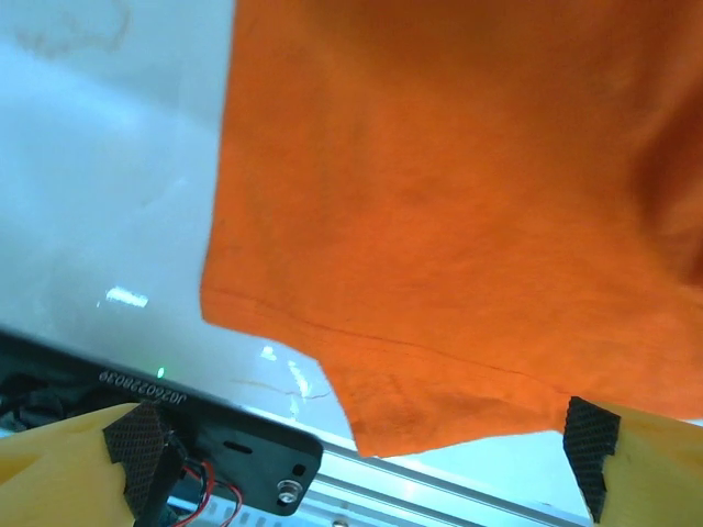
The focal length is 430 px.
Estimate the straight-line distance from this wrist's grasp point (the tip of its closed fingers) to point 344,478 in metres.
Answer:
0.179

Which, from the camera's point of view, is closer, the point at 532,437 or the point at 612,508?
the point at 612,508

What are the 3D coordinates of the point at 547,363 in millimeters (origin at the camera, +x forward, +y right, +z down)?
(160, 73, 38)

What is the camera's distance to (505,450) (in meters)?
0.218

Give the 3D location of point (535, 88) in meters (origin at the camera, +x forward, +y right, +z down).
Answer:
(0.121, 0.052, -0.049)

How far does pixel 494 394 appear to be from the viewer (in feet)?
0.581

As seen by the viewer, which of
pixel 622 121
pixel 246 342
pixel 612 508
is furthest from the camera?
pixel 246 342

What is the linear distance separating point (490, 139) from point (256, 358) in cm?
14.2

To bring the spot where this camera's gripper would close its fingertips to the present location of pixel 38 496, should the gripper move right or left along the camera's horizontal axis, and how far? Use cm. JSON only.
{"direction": "left", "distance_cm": 4.7}

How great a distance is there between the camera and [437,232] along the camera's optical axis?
5.68 inches

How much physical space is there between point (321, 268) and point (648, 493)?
11.7 cm

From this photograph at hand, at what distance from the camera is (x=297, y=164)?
14.6 cm

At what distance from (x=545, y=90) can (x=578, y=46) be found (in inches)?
0.50

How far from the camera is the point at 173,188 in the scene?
16.2cm

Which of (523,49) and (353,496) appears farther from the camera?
(353,496)

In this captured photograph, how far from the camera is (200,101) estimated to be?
0.470 feet

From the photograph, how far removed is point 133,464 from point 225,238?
0.097 m

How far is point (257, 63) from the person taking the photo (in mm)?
132

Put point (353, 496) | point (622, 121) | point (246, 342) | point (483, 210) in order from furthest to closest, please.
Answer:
point (353, 496) > point (246, 342) > point (483, 210) > point (622, 121)

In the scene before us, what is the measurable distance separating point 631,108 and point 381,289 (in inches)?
3.70

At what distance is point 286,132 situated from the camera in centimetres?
14.1

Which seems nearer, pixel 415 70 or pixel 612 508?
pixel 612 508

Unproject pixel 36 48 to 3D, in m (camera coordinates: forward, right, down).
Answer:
(0.141, -0.104, -0.070)

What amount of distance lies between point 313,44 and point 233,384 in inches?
6.41

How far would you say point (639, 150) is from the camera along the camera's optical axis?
0.118 metres

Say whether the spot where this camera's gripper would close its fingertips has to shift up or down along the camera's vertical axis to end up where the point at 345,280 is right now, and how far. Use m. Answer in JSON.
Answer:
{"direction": "up", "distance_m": 0.028}

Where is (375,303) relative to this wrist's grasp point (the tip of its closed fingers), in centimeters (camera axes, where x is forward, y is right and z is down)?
(7.1, 0.7, -1.9)
